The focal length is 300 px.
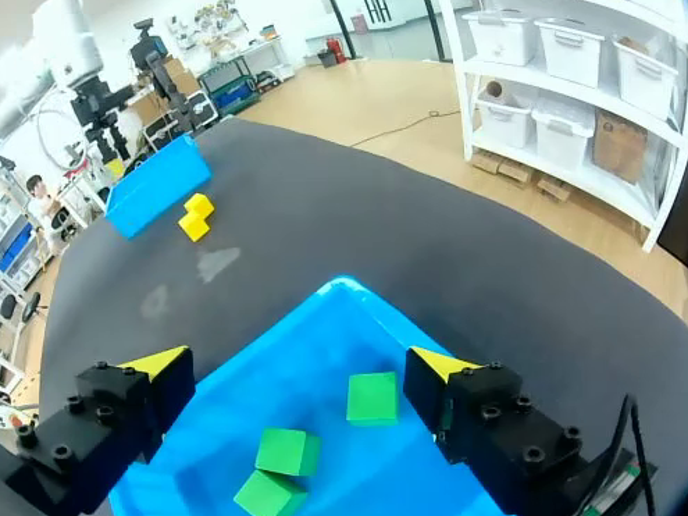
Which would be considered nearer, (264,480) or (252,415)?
(264,480)

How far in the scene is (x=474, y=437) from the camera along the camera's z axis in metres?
0.061

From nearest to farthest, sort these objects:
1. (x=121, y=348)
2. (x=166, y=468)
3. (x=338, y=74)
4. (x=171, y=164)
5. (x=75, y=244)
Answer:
1. (x=166, y=468)
2. (x=121, y=348)
3. (x=171, y=164)
4. (x=75, y=244)
5. (x=338, y=74)

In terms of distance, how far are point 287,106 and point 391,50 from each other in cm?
163.3

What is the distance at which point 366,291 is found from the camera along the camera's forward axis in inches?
6.47

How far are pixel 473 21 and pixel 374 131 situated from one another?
3.651 feet

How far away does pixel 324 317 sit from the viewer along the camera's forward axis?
18.1 centimetres

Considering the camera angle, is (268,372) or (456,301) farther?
(456,301)

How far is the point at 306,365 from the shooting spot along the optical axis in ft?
0.628

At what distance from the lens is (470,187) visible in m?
1.305

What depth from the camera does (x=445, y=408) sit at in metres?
0.079

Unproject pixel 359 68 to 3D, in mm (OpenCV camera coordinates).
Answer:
(251, -2315, 3082)

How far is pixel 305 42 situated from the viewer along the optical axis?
3674 millimetres

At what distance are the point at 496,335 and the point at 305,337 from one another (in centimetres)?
14.0

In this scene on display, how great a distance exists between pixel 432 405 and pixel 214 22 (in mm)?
4670

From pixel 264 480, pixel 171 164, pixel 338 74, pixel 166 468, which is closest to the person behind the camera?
pixel 264 480

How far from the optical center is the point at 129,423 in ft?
0.168

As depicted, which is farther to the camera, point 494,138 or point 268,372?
point 494,138

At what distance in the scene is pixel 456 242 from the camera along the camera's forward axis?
0.258 metres

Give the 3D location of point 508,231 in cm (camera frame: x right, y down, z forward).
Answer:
(15.6, -2.3, 24.7)

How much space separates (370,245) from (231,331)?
160 mm

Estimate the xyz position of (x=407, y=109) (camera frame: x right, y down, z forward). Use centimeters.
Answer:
(51.4, -112.3, 200.7)

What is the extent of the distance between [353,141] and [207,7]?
3377mm
